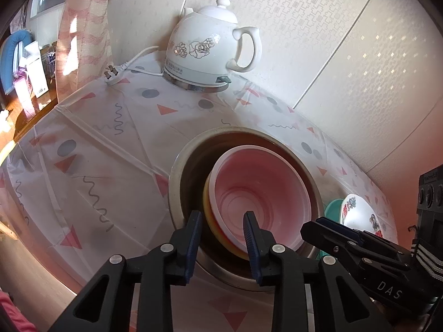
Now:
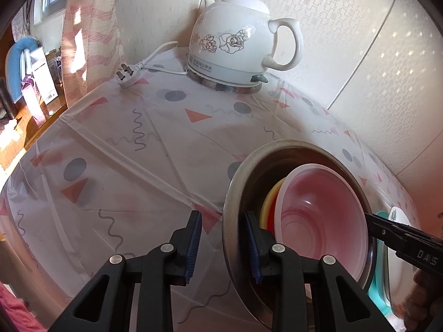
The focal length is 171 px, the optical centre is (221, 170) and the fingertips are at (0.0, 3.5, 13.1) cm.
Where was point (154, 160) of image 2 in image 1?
[129, 142]
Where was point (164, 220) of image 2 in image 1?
[131, 184]
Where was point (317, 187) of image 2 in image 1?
[259, 167]
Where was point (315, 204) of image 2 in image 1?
[262, 183]
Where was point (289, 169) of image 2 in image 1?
[226, 150]
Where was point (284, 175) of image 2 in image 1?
[222, 154]
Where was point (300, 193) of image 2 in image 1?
[244, 172]
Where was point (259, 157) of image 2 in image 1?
[201, 139]
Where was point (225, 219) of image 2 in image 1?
[170, 183]
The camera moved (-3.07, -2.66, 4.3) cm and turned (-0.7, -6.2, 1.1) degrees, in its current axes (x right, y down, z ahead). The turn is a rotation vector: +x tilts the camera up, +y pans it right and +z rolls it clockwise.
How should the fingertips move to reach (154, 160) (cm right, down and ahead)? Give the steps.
In image 1: (129, 142)
Lens distortion: too large to triangulate
Estimated depth ≈ 16.2 cm
Right of the camera ≈ -6.7 cm
Down from the camera ≈ -1.0 cm
From the fingertips = (right, down, depth) − fingertips = (-6.7, -1.0, 16.2) − (0.0, 3.5, 13.1) = (-6.7, -4.5, 3.1) cm
Would closing now pinch that exact spot? no
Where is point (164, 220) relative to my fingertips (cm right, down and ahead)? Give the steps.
In image 1: (131, 184)
Lens distortion: noticeable, but triangulation still works here
Without the rotation = (131, 184) rotated by (0.7, 6.2, -1.1) degrees = (154, 183)
Parallax in y = 183 − 220 = -37 px
Pixels from centre = 183 − 170 = 13 px
Depth = (focal length × move down − pixels from centre × move ahead) / parallax = (171 × (-2.66) − 13 × 4.3) / (-37) = (-454.86 − 55.9) / (-37) = -510.76 / (-37) = 13.8 cm
Right of the camera ≈ -4.9 cm
Down from the camera ≈ 4.3 cm
From the fingertips = (right, down, depth) − fingertips = (-4.9, 4.3, 13.8) − (0.0, 3.5, 13.1) = (-4.9, 0.8, 0.7) cm
Would closing now pinch that exact spot? maybe
